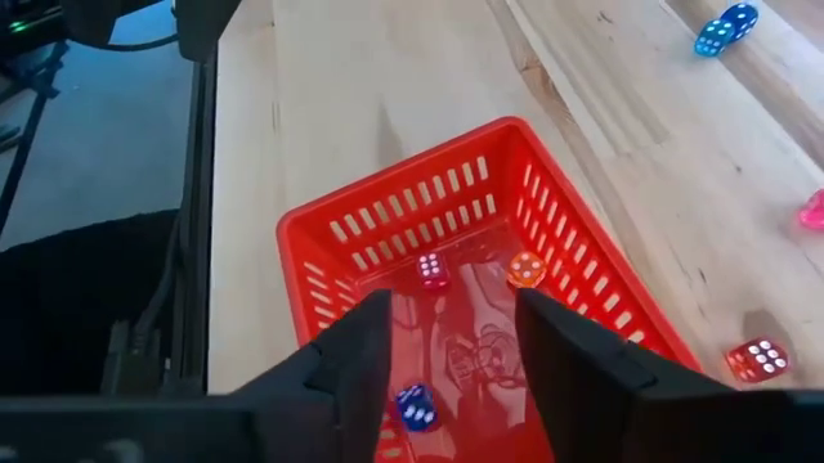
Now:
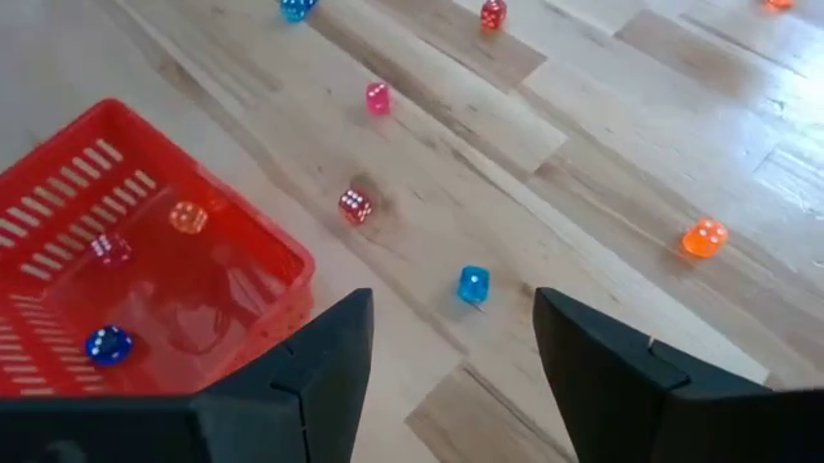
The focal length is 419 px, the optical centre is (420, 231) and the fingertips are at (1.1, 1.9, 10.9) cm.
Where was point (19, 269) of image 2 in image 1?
[351, 256]
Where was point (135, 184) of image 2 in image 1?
[479, 206]
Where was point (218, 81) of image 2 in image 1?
[587, 105]
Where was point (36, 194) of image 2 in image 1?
[403, 195]
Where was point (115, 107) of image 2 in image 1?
[517, 129]
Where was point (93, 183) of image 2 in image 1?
[449, 195]
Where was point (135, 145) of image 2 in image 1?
[508, 172]
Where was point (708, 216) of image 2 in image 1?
out of view
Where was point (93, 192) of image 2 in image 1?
[443, 204]
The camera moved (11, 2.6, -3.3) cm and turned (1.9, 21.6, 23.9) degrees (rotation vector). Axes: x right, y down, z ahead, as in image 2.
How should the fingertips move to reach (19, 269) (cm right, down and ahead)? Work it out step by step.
In image 1: (351, 256)
Lens distortion: small
With the camera's turn undone = (351, 256) rotated by (-1.9, -21.6, -23.9) degrees = (196, 340)
Shift in x = 196 − 19 = 177 px
Pixels from centre = 196 − 420 = -224 px
Depth = (focal length × move right − pixels from centre × move ahead) / shift = (419 × 11 − (-224) × (-3.3)) / 177 = (4609 − 739.2) / 177 = 3869.8 / 177 = 21.9 cm
Right of the camera ≈ -21.3 cm
Down from the camera ≈ 2.0 cm
From the fingertips = (right, down, depth) − fingertips = (-21.3, 2.0, 21.9) − (1.1, 1.9, 10.9) = (-22.4, 0.1, 11.0) cm
If I closed now, would that point be between the fingertips? no
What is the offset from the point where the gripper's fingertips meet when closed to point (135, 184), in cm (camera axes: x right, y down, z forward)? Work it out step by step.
In image 1: (479, 206)
Lens distortion: small
With the camera's turn undone = (479, 206) rotated by (-1.9, -21.6, -23.9) degrees = (311, 230)
Shift in x = 311 − 135 = 176 px
Pixels from centre = 311 − 420 = -109 px
Depth = (focal length × move right − pixels from centre × move ahead) / shift = (419 × 11 − (-109) × (-3.3)) / 176 = (4609 − 359.7) / 176 = 4249.3 / 176 = 24.1 cm
Right of the camera ≈ -16.6 cm
Down from the camera ≈ -2.7 cm
From the fingertips = (right, down, depth) − fingertips = (-16.6, -2.7, 24.1) − (1.1, 1.9, 10.9) = (-17.7, -4.6, 13.2) cm
If I closed now, would that point be between the fingertips? no
